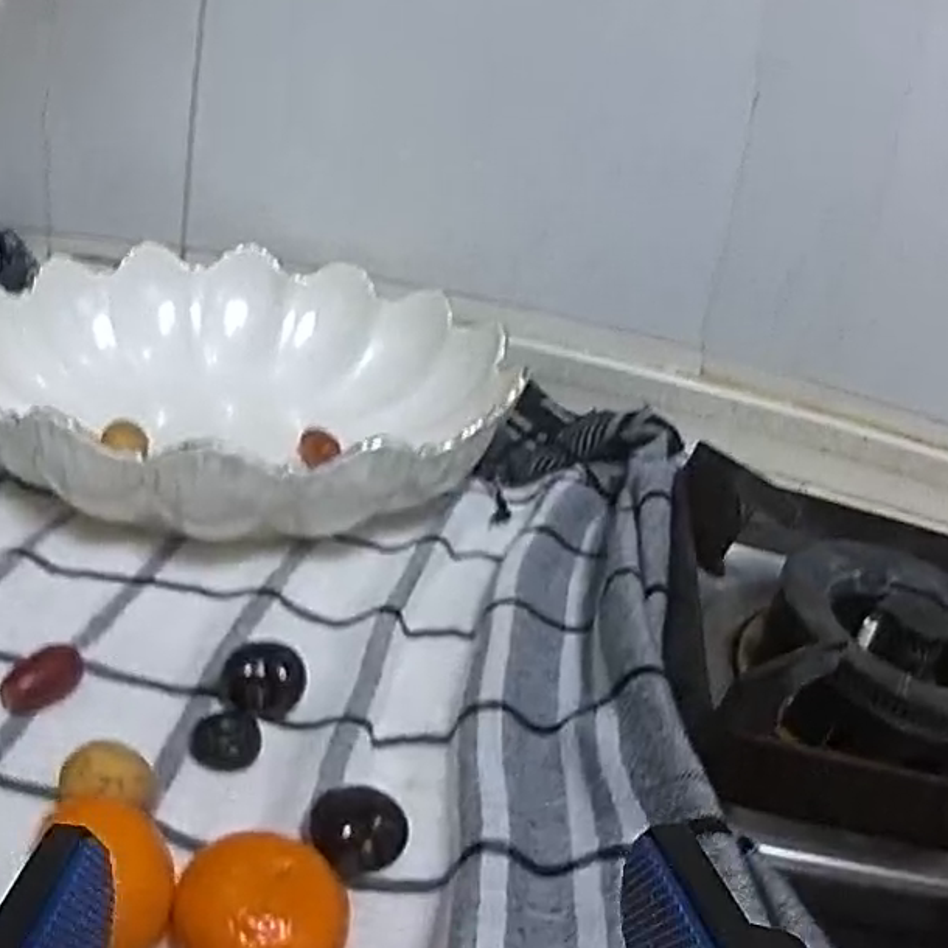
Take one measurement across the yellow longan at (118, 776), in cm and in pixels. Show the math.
True size: about 2.8 cm
Edges: (60, 767), (155, 782)
Size in the image = sqrt((155 - 60)^2 + (782 - 767)^2) = 96 px
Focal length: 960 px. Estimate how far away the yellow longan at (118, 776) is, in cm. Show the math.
Distance from the camera = focal length * true size / size in the image = 960 * 2.8 / 96 = 28.0 cm
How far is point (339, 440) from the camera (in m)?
0.501
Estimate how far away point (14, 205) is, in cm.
60.4
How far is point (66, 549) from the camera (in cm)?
38.7
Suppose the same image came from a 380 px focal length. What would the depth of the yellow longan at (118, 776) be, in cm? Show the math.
Distance from the camera = focal length * true size / size in the image = 380 * 2.8 / 96 = 11.1 cm
